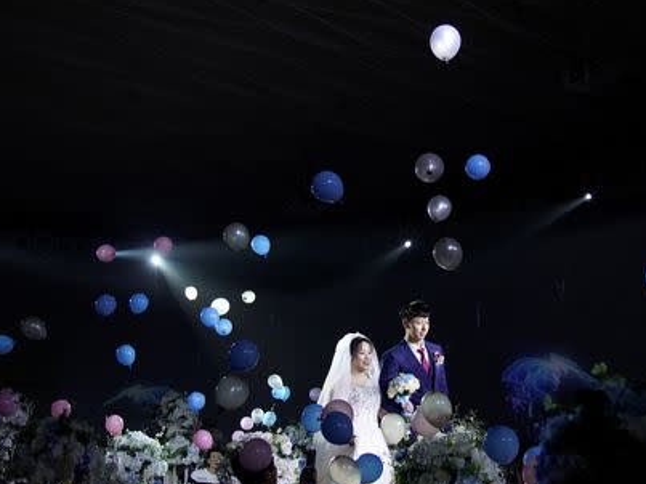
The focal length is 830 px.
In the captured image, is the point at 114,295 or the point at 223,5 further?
the point at 114,295

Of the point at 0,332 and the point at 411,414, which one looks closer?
the point at 411,414

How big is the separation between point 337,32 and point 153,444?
3166 mm

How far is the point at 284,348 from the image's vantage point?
1230 centimetres

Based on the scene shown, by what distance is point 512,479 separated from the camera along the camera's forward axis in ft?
19.6

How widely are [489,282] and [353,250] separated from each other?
222cm

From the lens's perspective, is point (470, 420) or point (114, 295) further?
point (114, 295)

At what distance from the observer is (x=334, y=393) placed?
678cm

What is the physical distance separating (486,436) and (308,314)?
26.3 ft

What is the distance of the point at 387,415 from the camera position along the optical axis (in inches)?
218

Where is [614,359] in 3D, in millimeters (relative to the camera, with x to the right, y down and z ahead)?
(3187, 1289, 8944)

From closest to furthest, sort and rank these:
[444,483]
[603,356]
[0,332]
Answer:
[444,483] → [603,356] → [0,332]

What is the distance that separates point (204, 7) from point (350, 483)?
3290 mm

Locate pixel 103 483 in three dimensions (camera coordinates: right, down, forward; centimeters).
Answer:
(-106, 117, 406)

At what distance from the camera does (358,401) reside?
21.4ft

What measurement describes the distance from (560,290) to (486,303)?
1.01m

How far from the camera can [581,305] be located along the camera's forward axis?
9.35 meters

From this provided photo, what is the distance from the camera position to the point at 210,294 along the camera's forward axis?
12.6 m

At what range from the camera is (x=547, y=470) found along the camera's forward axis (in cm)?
178

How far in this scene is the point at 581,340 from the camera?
9266 millimetres

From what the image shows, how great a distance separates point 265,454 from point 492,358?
5856 millimetres

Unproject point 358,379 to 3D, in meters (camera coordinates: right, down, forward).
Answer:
(0.28, 1.10, 6.63)

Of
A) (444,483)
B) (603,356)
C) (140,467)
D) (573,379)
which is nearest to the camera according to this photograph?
(573,379)
